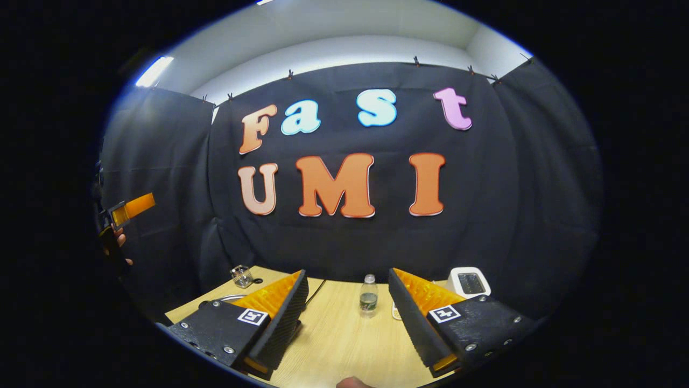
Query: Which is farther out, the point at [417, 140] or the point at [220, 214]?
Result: I'd go with the point at [220, 214].
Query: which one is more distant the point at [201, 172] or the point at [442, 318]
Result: The point at [201, 172] is more distant.
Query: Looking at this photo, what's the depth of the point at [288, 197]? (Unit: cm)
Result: Close to 68.9 cm.
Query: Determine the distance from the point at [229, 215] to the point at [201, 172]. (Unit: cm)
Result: Approximately 37.3 cm.
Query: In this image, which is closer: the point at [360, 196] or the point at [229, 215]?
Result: That would be the point at [360, 196].
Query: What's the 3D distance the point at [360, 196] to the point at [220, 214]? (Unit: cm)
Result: Around 74.2 cm.
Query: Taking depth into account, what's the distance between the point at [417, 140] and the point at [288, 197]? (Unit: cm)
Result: Just about 54.3 cm.
